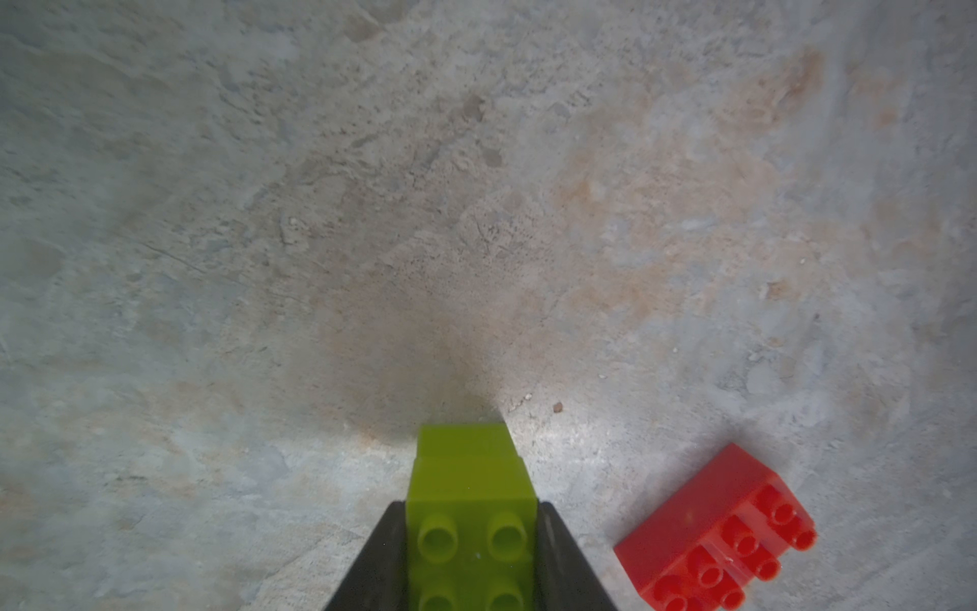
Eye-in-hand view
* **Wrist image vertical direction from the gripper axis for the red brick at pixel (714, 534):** down
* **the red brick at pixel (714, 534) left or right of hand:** right
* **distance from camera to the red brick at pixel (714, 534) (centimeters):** 12.0
